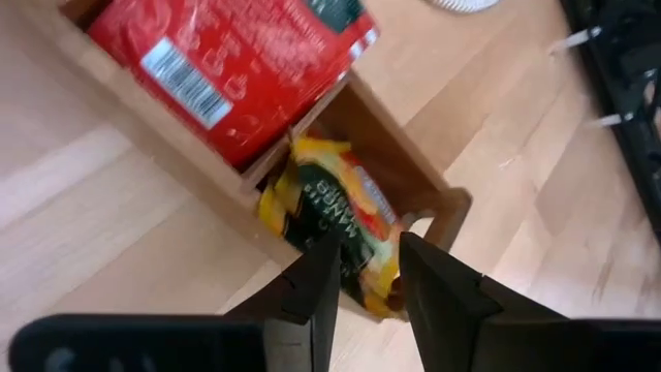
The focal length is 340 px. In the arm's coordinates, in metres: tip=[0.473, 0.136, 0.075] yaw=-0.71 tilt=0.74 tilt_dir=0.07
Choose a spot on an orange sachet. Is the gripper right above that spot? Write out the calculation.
Orange sachet: at (336, 207)
Going straight down, the gripper lands at: (274, 244)
Error right in the image ≈ 0.002 m
Error up in the image ≈ 0.015 m
Image right, in the arm's axes = (cos(yaw), sin(yaw)) = (cos(-0.71), sin(-0.71)) = (0.758, -0.652)
Image up, in the arm's axes = (-sin(yaw), cos(yaw)) = (0.652, 0.758)
Move = error right × image right + error up × image up = 0.002 × (0.758, -0.652) + 0.015 × (0.652, 0.758) = (0.011, 0.010) m
New position = tip + move = (0.473, 0.136) + (0.011, 0.010) = (0.484, 0.146) m
Length of the move = √(0.011² + 0.010²) = 0.015 m
Lined up (within 0.02 m)? 0.015 < 0.02, so yes
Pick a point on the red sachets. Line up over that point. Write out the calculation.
Red sachets: at (238, 62)
Going straight down, the gripper lands at: (274, 244)
Error right in the image ≈ -0.038 m
Error up in the image ≈ 0.065 m
Image right, in the arm's axes = (cos(yaw), sin(yaw)) = (cos(-0.71), sin(-0.71)) = (0.758, -0.652)
Image up, in the arm's axes = (-sin(yaw), cos(yaw)) = (0.652, 0.758)
Move = error right × image right + error up × image up = -0.038 × (0.758, -0.652) + 0.065 × (0.652, 0.758) = (0.014, 0.074) m
New position = tip + move = (0.473, 0.136) + (0.014, 0.074) = (0.487, 0.210) m
Length of the move = √(0.014² + 0.074²) = 0.075 m
Already lined up (within 0.02 m)? 0.075 ≥ 0.02, so no
